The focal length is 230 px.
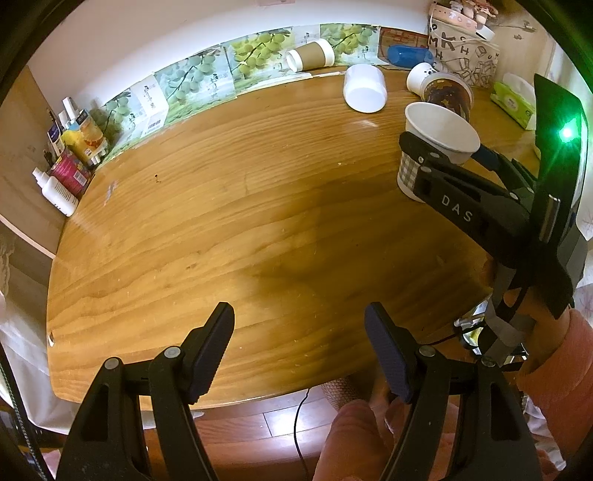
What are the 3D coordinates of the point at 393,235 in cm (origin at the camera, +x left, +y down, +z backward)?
(-8.7, -1.1, -19.3)

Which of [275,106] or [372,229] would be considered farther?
[275,106]

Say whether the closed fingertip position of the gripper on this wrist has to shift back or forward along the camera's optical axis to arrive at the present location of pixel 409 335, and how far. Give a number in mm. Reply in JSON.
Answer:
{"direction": "back", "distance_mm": 47}

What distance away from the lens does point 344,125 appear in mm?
269

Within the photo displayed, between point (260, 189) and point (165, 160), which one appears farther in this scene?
point (165, 160)

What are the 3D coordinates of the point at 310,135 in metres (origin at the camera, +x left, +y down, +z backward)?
(-0.017, -0.142, -0.264)

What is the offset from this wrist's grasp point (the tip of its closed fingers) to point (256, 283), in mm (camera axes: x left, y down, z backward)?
(33, -5, -56)

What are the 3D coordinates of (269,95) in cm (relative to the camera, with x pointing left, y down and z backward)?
(4.8, -26.5, -33.1)

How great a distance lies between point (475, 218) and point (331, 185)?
0.153 metres

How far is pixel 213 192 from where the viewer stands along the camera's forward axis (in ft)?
0.779

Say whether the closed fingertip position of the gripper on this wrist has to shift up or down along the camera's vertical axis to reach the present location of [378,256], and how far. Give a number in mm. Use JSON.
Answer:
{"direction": "up", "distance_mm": 27}

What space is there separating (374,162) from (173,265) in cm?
24.1

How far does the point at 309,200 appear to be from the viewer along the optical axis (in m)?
0.218

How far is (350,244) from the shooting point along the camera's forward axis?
19.4 cm

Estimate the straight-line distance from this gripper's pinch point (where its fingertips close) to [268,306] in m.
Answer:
0.053

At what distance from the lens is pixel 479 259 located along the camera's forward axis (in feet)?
0.565

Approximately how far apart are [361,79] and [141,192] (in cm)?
34.5

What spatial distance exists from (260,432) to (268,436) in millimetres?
38

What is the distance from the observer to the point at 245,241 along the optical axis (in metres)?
0.205

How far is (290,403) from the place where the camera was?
2.415ft

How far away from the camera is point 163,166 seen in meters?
0.275

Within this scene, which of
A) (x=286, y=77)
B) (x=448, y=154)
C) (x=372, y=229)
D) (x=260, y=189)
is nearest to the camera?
(x=448, y=154)

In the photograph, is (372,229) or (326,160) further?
(326,160)

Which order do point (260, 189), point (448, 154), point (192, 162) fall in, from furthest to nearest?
point (192, 162) → point (260, 189) → point (448, 154)

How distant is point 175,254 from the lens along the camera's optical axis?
0.681 feet

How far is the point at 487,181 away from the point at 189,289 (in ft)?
0.814

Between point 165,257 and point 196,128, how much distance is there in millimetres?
231
